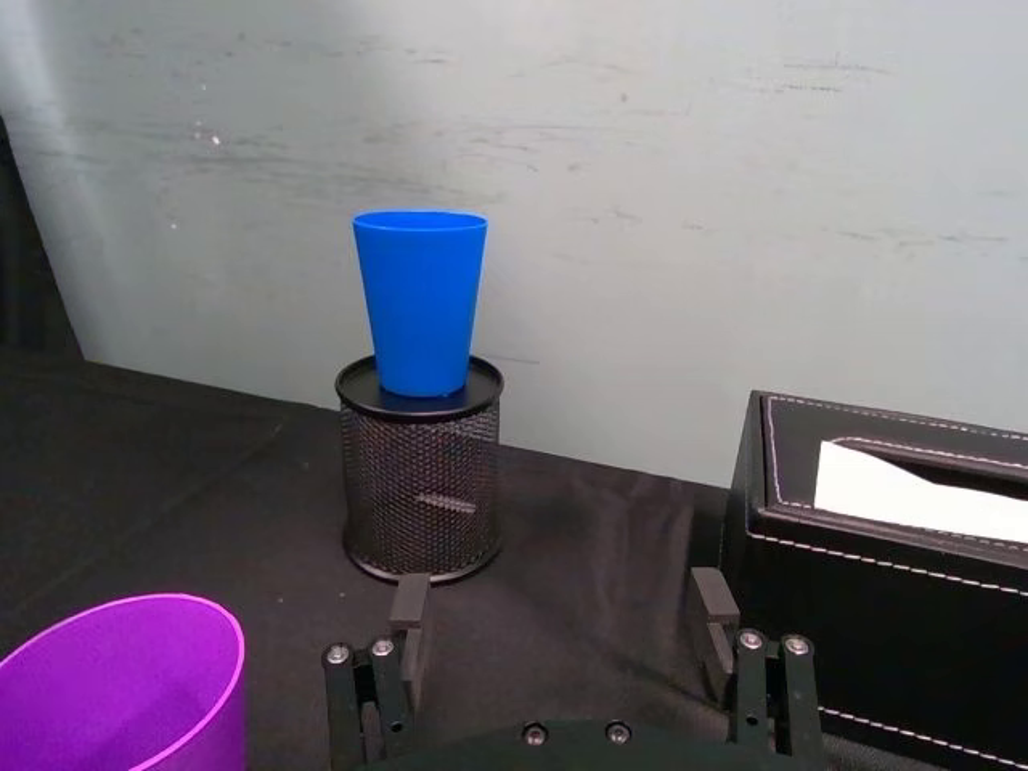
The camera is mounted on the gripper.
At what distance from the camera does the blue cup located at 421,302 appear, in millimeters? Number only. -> 280
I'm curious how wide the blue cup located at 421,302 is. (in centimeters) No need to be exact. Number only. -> 5
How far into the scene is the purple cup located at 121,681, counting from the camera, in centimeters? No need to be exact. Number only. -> 19
